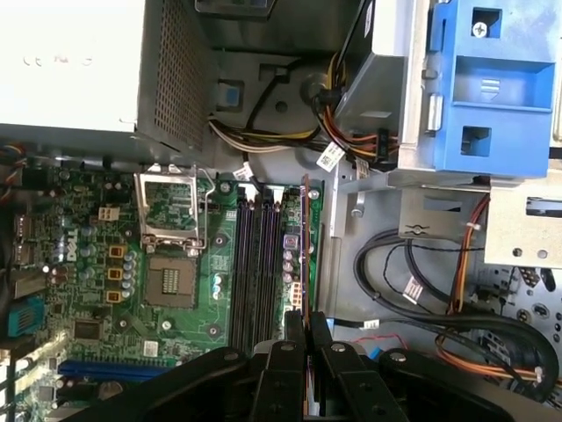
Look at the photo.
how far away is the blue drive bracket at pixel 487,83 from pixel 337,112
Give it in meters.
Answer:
Around 0.109 m.
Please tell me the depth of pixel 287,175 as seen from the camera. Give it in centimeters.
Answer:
Roughly 29.2 cm.
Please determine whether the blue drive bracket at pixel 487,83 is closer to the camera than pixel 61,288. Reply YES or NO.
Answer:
YES
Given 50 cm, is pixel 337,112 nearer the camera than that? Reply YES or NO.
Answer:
YES
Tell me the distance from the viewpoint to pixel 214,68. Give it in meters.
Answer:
About 0.268 m.
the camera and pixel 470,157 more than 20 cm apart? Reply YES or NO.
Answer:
NO
